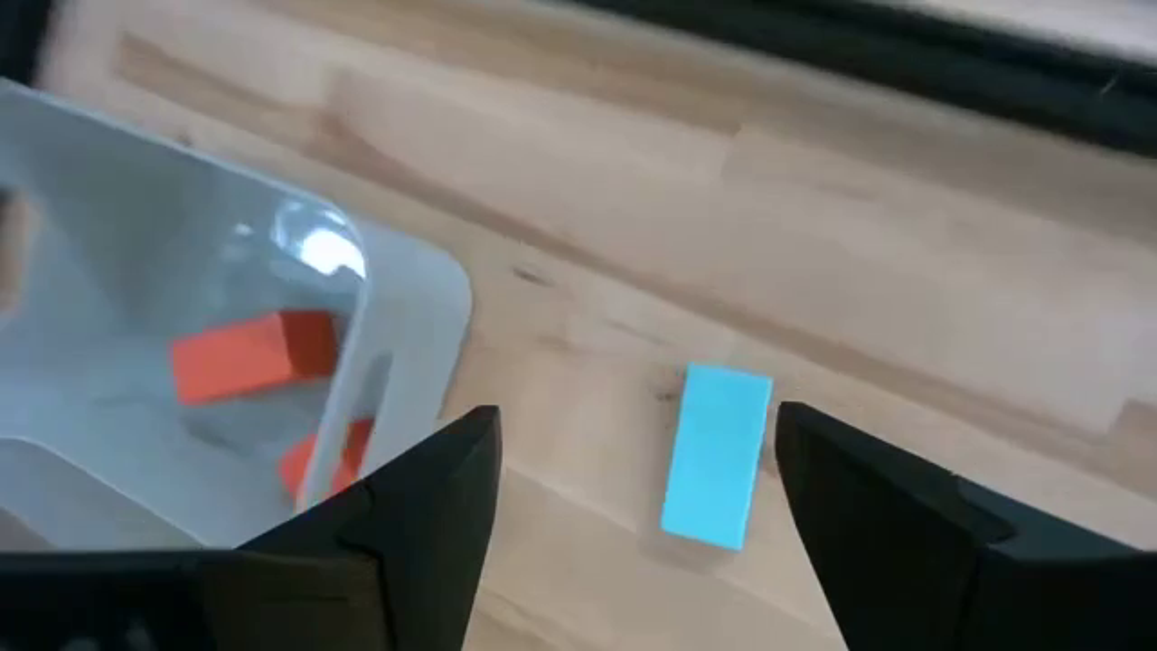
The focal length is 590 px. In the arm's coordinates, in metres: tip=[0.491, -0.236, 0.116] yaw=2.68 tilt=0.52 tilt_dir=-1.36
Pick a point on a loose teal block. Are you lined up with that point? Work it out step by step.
Loose teal block: at (718, 454)
Going straight down, the gripper lands at: (718, 389)
Error right in the image ≈ 0.000 m
Error up in the image ≈ -0.023 m
Image right, in the arm's axes = (cos(yaw), sin(yaw)) = (cos(2.68), sin(2.68)) = (-0.895, 0.445)
Image up, in the arm's axes = (-sin(yaw), cos(yaw)) = (-0.445, -0.895)
Move = error right × image right + error up × image up = 0.000 × (-0.895, 0.445) + (-0.023) × (-0.445, -0.895) = (0.010, 0.021) m
Target = tip + move = (0.491, -0.236) + (0.010, 0.021) = (0.501, -0.215) m
Distance to move = √(0.010² + 0.021²) = 0.023 m
Lined up (within 0.02 m)? 0.023 ≥ 0.02, so no
